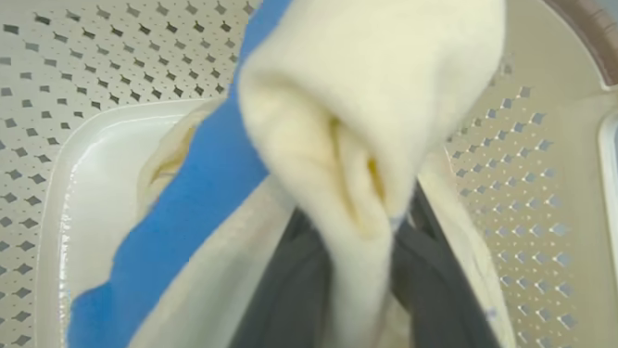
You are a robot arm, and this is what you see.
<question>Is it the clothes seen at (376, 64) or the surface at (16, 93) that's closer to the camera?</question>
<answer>the clothes seen at (376, 64)</answer>
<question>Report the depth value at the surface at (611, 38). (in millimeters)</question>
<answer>135 mm</answer>
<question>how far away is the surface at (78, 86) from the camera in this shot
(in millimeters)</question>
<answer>253 mm</answer>
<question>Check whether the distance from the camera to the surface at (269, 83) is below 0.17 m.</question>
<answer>yes</answer>
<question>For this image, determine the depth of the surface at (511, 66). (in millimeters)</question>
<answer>175 mm</answer>
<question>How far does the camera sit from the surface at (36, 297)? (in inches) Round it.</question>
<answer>11 in</answer>
